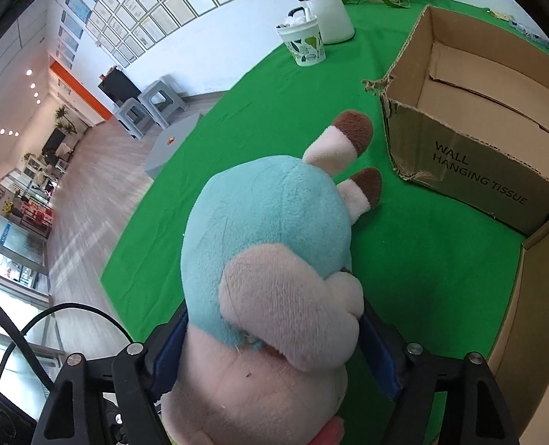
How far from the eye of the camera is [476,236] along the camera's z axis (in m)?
0.143

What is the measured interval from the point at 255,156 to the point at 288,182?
7.75 inches

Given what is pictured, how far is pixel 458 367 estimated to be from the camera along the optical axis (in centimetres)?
5.7

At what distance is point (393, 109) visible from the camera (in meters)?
0.139

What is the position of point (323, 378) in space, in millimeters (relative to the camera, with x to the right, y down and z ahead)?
(18, 58, 72)

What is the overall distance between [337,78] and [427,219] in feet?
0.827

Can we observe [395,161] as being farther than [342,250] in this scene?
Yes

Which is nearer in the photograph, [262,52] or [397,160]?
[397,160]

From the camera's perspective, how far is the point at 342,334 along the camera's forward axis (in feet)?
0.234

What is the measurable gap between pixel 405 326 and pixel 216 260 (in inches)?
5.72

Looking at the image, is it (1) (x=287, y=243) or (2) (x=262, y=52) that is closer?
(1) (x=287, y=243)

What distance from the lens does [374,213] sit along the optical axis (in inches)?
7.50

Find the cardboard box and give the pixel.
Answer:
(476, 171)

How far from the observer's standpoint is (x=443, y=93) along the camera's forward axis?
21.7cm

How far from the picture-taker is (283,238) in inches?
3.33

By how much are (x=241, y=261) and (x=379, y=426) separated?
0.544ft

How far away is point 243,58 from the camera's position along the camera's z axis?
1.311 metres

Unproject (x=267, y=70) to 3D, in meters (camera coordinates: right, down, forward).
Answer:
(-0.014, -0.294, 0.385)
